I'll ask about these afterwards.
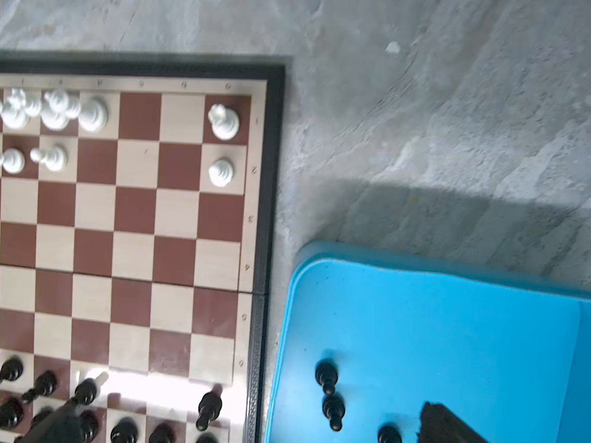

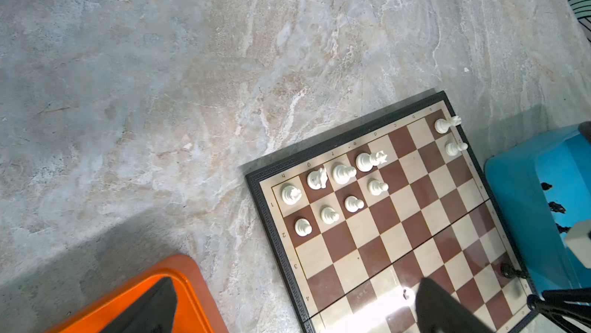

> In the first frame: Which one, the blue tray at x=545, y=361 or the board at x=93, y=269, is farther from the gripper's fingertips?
the blue tray
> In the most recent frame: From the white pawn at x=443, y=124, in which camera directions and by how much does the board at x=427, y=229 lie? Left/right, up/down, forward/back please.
3 cm to the left, 12 cm down, 3 cm back
